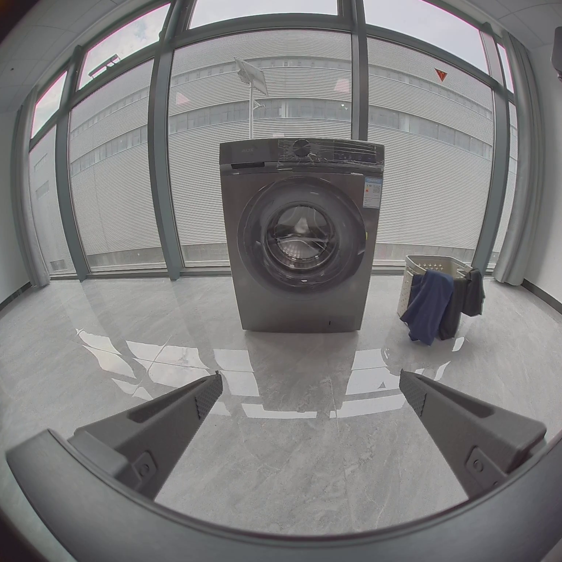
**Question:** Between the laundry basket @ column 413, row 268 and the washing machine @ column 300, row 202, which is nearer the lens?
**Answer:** The washing machine sits closer.

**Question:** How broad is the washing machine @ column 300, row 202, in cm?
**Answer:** Somewhere near 57.7 cm.

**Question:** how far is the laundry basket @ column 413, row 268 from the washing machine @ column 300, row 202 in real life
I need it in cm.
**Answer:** Straight line: 62.5 cm.

